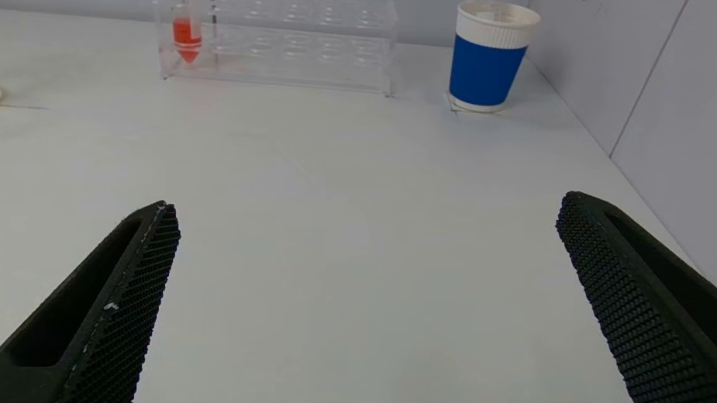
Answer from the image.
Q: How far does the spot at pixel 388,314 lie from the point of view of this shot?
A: I'd say 28.7 centimeters.
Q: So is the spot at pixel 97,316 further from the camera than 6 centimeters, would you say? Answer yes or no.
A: Yes
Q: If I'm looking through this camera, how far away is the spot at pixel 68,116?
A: It's 43.0 centimeters away.
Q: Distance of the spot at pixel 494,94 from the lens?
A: About 51.3 centimeters from the camera.
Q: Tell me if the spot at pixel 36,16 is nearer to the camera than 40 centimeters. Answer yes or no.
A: No
